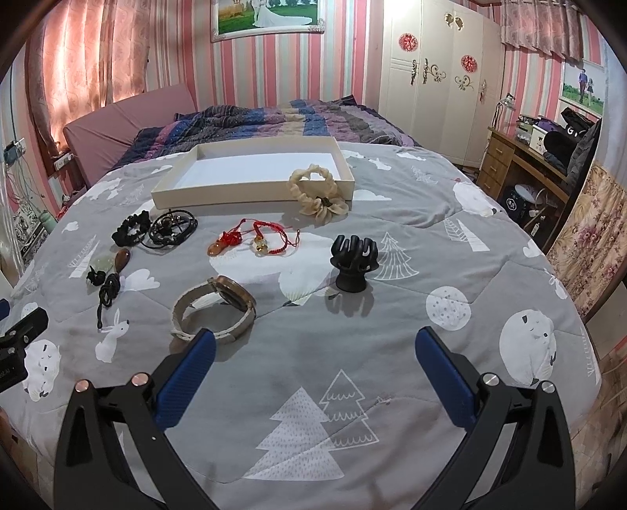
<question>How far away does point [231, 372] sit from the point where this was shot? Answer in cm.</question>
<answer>Close to 16.9 centimeters.</answer>
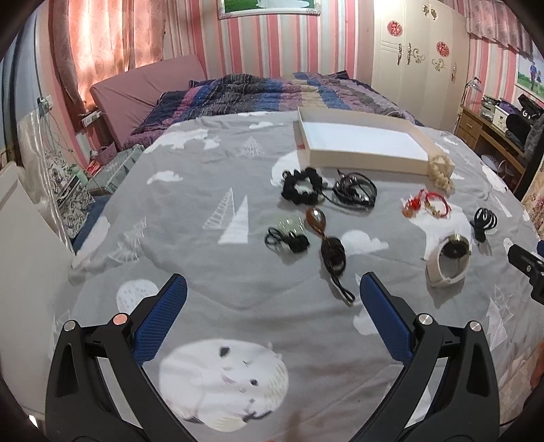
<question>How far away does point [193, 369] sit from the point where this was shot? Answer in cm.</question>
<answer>Close to 14.0 centimeters.</answer>
